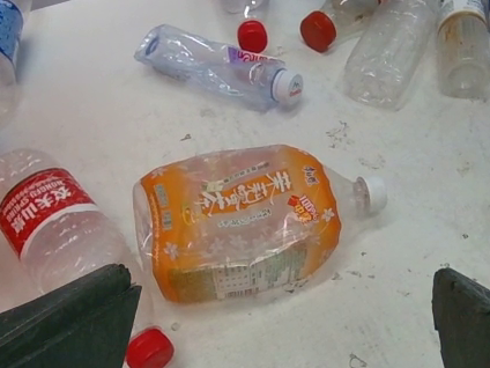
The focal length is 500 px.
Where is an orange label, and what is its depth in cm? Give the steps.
Location: (240, 204)
Endpoints: (152, 235), (336, 208)
Size in pixels = sqrt((336 - 152)**2 + (235 - 208)**2) = 186 px
Physical size ~ 13.6 cm
Depth = focal length * physical size / size in pixels = 500 * 13.6 / 186 = 36.6 cm
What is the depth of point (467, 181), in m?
0.48
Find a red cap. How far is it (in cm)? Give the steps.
Location: (148, 348)
Endpoints: (130, 366), (168, 338)
Size in pixels = sqrt((168 - 130)**2 + (366 - 338)**2) = 47 px
Physical size ~ 3.0 cm
Depth = focal length * physical size / size in pixels = 500 * 3.0 / 47 = 31.9 cm
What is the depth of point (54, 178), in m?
0.40
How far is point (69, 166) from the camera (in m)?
0.47
